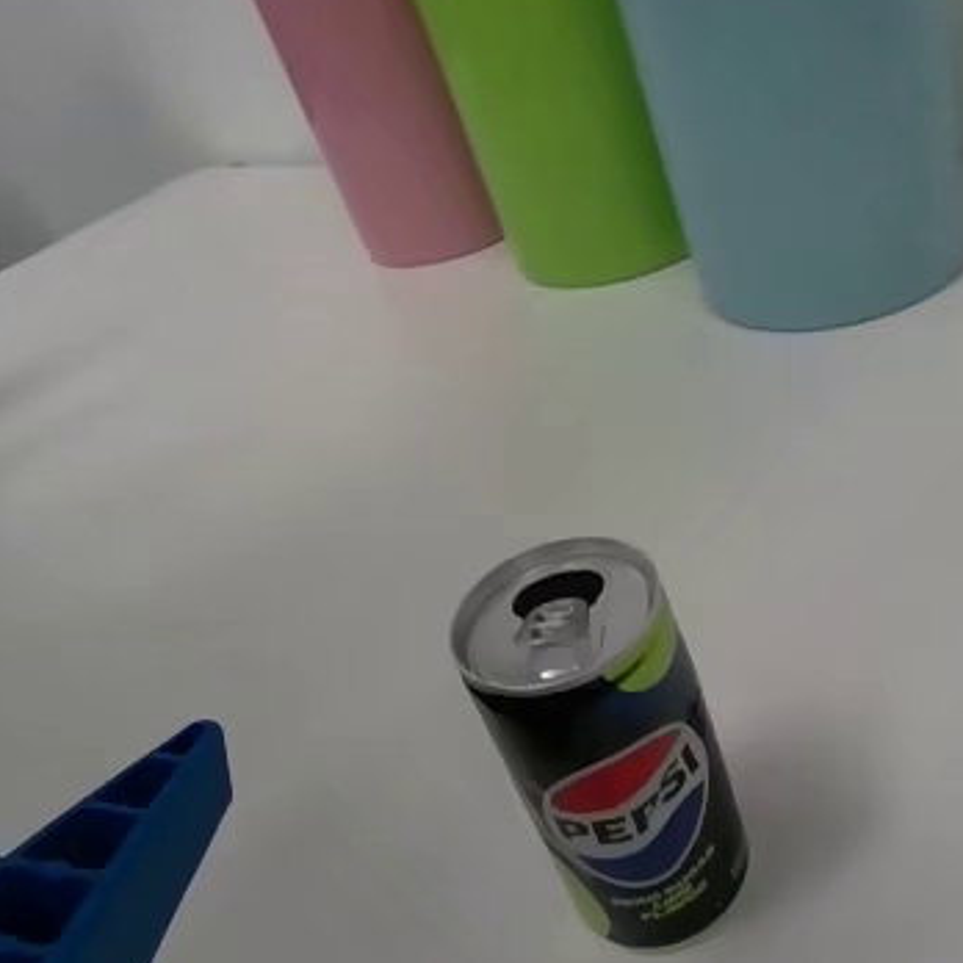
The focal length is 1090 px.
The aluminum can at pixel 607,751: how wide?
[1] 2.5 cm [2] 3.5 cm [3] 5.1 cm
[3]
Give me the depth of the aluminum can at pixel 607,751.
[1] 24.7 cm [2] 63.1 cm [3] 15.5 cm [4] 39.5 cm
[1]
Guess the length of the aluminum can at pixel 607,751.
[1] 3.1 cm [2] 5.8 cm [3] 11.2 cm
[3]
